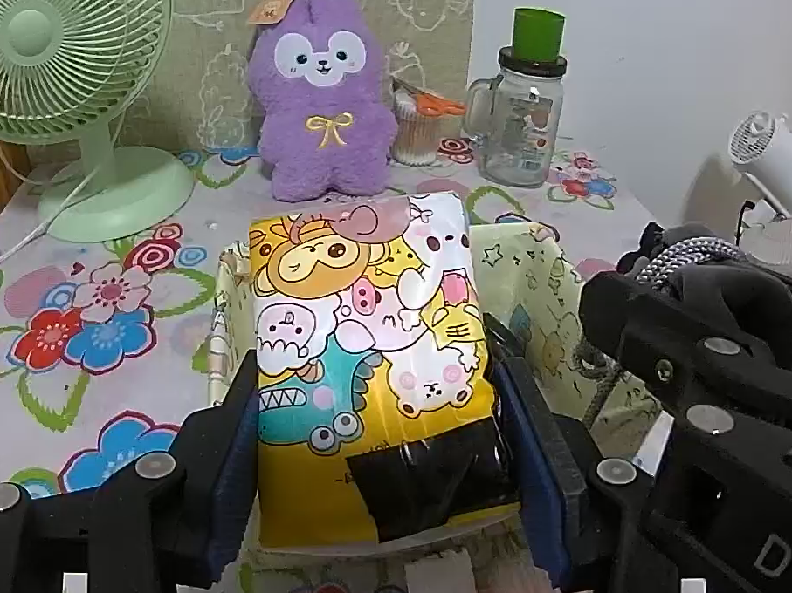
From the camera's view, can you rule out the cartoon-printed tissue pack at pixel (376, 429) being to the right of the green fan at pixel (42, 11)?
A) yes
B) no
B)
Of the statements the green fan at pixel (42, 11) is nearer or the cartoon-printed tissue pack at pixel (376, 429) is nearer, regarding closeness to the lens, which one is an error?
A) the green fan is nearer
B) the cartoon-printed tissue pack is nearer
A)
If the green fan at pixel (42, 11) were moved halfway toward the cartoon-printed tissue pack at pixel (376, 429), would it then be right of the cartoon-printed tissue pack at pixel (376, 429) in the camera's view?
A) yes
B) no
B)
